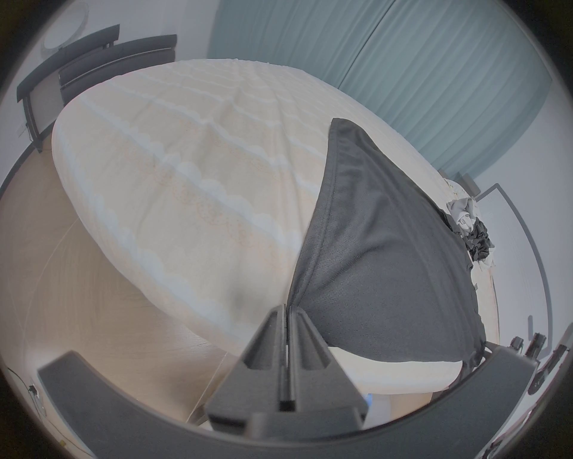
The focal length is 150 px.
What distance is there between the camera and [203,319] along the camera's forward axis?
8.8cm

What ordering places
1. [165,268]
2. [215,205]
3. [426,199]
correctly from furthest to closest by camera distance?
[426,199] > [215,205] > [165,268]

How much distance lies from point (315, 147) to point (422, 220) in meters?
0.243

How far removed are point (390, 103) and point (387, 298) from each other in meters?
1.717

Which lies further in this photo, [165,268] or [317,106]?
[317,106]

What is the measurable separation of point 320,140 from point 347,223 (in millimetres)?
168

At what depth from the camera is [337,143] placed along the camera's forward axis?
23.9cm

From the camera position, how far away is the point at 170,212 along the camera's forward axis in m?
0.100

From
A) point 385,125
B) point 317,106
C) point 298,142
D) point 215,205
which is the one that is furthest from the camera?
point 385,125

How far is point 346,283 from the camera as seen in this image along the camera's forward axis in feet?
0.411

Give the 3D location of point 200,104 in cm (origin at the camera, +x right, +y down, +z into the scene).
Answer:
(-12.8, -18.8, 17.7)

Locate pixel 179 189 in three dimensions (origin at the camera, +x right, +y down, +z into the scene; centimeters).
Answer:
(-8.6, -3.3, 11.0)

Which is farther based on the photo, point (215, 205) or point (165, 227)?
point (215, 205)

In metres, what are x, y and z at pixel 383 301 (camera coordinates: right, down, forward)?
(0.098, 0.072, 0.132)

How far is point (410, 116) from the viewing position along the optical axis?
0.985m

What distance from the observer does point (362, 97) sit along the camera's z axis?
3.520ft

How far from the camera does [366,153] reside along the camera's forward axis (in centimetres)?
26.1

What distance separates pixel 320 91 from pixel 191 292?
2.591 ft

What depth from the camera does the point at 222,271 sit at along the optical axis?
0.098 metres

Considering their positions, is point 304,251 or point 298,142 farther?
point 298,142

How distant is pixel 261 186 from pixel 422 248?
259mm

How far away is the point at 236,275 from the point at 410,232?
0.250 m

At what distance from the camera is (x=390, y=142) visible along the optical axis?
0.501 m
